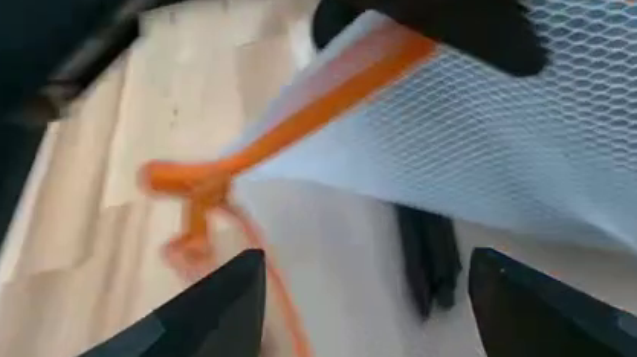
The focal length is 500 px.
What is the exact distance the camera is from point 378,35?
13.9cm

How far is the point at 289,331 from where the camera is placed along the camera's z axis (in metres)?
0.21

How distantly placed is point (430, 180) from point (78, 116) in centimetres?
28.8

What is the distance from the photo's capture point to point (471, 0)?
4.44 inches

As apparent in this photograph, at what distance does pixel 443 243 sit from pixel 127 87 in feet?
0.90

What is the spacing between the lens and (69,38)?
0.08 meters

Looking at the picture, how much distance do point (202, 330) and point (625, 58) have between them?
4.37 inches

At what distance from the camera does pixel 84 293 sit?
9.49 inches

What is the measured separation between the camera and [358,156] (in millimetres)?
172

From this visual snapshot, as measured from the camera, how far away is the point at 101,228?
0.27 m

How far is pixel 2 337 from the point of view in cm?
23.0

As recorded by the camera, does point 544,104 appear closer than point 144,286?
Yes

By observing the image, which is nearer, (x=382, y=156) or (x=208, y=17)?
(x=382, y=156)

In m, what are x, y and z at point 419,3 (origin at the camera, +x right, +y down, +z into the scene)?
(0.023, -0.041, 0.116)

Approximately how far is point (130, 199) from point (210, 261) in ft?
0.25

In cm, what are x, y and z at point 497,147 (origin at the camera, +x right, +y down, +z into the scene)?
(5.4, -1.0, 15.1)

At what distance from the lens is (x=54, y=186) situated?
0.31 metres

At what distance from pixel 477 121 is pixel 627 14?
48mm

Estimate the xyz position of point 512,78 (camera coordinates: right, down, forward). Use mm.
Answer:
(52, -27, 133)

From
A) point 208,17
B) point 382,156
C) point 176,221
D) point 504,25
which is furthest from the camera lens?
point 208,17

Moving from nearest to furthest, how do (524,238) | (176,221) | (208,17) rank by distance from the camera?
(524,238) < (176,221) < (208,17)

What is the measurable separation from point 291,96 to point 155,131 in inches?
7.87

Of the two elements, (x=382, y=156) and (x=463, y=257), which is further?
(x=463, y=257)
